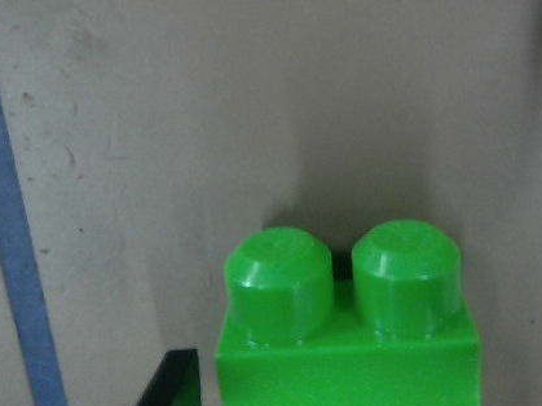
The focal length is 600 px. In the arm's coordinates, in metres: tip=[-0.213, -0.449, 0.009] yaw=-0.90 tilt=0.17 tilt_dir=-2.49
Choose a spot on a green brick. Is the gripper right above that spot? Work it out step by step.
Green brick: pixel (348, 378)
Spot straight below the gripper: (380, 365)
Offset right in the image ≈ -0.009 m
Offset up in the image ≈ 0.007 m, after correcting for the viewing angle (in raw pixels, the point is below the landing spot)
Image right, in the arm's axes = (cos(yaw), sin(yaw)) = (cos(-0.90), sin(-0.90)) = (0.622, -0.783)
Image up, in the arm's axes = (-sin(yaw), cos(yaw)) = (0.783, 0.622)
Move = offset right × image right + offset up × image up = -0.009 × (0.622, -0.783) + 0.007 × (0.783, 0.622) = (0.000, 0.011) m
Goal = tip + move = (-0.213, -0.449) + (0.000, 0.011) = (-0.213, -0.438) m
Distance to move = √(0.000² + 0.011²) = 0.011 m
Lined up (within 0.02 m)? 0.011 < 0.02, so yes
